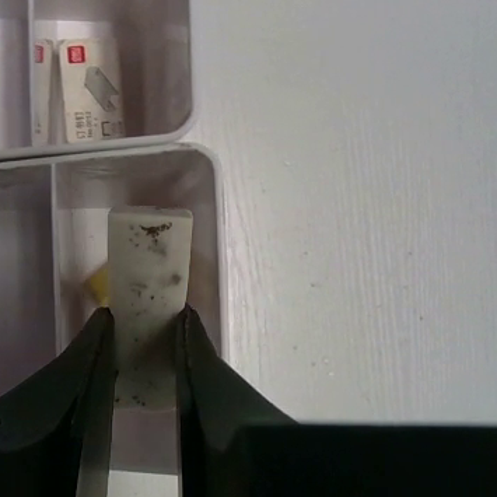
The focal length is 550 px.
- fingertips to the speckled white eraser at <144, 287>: 16 millimeters.
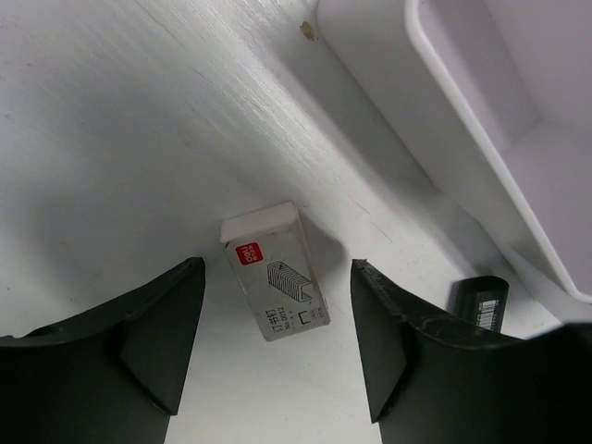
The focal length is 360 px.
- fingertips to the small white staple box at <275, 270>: 11 millimeters.
